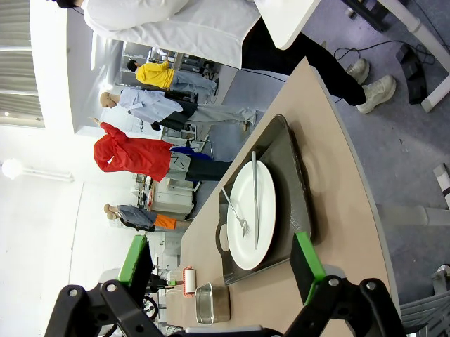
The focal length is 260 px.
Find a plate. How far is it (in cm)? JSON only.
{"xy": [249, 210], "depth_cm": 60.9}
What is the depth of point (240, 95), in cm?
321.2
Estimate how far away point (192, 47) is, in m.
0.929
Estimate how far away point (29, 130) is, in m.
4.096
